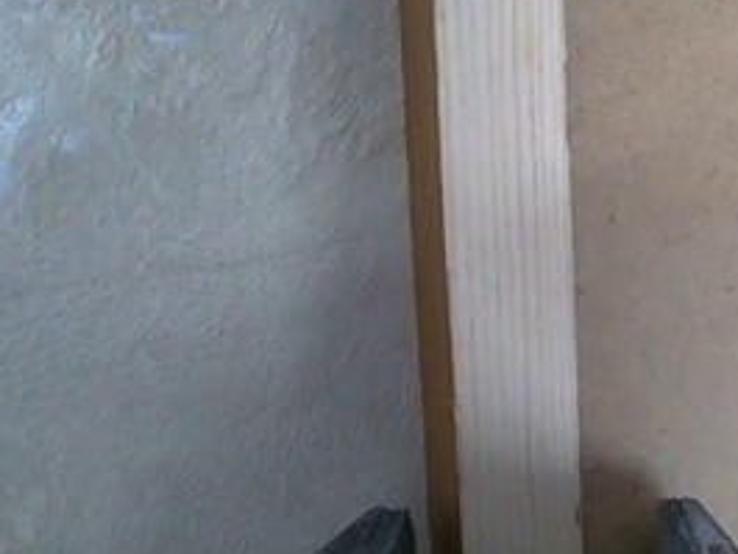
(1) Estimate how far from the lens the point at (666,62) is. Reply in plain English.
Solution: It's about 153 millimetres away.
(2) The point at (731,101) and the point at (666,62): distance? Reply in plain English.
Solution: Best guess: 10 millimetres.
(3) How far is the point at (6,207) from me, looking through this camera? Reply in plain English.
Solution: It's roughly 145 millimetres from the lens.
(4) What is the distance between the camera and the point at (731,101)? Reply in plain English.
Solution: Roughly 154 millimetres from the viewpoint.
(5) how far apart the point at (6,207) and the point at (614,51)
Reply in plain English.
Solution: It's about 75 millimetres.
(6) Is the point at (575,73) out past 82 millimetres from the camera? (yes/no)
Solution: yes
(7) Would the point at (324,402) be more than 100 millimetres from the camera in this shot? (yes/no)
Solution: yes
